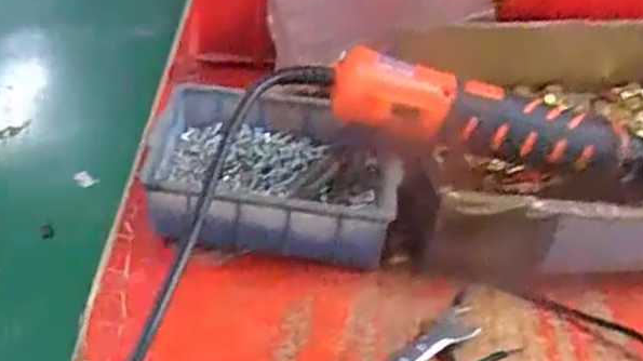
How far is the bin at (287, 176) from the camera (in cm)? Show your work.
Opposite edges: (143, 161), (398, 194)
True size ≈ 16.0 cm
Apparent size = sqrt((398 - 143)^2 + (194 - 161)^2) = 257 px
Focal length ≈ 780 px
Depth = focal length * true size / apparent size = 780 * 16.0 / 257 = 48.6 cm
